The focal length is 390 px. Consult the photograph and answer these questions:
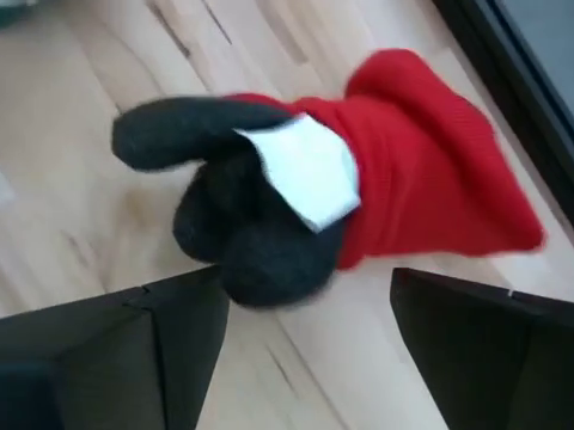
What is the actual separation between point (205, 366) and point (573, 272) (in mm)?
220

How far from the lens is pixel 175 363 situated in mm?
66

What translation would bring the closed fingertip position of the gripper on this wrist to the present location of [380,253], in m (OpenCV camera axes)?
(0.024, -0.006, 0.023)

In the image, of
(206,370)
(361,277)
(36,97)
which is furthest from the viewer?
(361,277)

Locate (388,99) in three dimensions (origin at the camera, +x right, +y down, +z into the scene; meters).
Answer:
(0.033, -0.038, 0.130)

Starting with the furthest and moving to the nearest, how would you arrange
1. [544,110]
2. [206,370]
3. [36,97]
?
[544,110] > [36,97] > [206,370]

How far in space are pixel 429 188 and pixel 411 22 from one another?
0.129 meters

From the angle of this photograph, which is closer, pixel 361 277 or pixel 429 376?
pixel 429 376

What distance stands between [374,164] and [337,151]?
0.053 feet

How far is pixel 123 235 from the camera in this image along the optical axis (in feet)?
0.448

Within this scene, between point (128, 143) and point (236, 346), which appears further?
point (236, 346)

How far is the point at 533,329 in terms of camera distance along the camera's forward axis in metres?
0.060

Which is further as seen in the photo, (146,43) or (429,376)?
(146,43)

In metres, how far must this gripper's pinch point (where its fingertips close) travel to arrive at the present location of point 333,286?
0.056

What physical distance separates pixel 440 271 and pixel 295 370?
0.279 feet

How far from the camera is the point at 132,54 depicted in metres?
0.151

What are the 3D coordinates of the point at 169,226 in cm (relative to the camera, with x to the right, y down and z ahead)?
(-4.4, 0.4, 14.3)

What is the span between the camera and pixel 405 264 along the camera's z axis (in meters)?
0.180

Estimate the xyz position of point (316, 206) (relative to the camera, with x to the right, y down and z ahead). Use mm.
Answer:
(7, -2, 90)

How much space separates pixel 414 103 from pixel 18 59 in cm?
13.8

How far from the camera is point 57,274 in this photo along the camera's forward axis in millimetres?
127

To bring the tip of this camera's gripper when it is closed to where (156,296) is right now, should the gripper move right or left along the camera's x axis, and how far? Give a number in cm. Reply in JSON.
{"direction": "left", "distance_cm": 3.2}

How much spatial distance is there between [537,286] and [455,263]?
0.054 meters

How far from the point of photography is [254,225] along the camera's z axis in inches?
3.58

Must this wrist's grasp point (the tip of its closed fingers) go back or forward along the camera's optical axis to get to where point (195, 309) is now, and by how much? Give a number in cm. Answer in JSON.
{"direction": "back", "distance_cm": 3.0}

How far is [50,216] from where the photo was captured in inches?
5.10

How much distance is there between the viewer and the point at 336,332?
0.159m
